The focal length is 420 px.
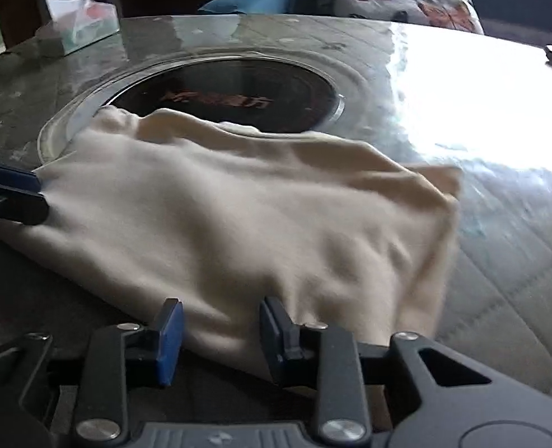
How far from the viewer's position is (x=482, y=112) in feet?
1.12

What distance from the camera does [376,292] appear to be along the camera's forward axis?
16.7cm

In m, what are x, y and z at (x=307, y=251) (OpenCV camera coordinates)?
(0.014, 0.013, 0.188)

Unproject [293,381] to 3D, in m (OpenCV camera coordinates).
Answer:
(0.005, 0.038, 0.096)

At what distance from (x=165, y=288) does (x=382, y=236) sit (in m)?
0.10

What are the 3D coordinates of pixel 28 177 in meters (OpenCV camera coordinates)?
(-0.152, -0.028, 0.224)

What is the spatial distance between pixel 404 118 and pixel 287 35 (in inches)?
10.93

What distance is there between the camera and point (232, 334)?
15.4 cm

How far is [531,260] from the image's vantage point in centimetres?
20.6

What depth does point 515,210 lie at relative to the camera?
0.783ft

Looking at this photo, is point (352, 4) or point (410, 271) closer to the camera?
point (410, 271)

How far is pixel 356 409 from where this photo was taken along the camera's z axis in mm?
64

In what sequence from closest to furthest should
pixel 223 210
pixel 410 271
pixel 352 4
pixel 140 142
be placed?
pixel 410 271, pixel 223 210, pixel 140 142, pixel 352 4

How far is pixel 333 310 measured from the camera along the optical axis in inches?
6.39

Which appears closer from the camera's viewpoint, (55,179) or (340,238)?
(340,238)

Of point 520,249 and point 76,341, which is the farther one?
point 520,249

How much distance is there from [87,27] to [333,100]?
0.45m

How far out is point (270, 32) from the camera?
21.63 inches

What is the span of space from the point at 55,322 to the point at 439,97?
0.37 metres

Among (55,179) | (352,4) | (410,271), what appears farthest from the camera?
(352,4)

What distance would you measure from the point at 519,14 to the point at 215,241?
1.89 metres

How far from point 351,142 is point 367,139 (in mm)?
65

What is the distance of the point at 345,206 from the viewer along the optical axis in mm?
211
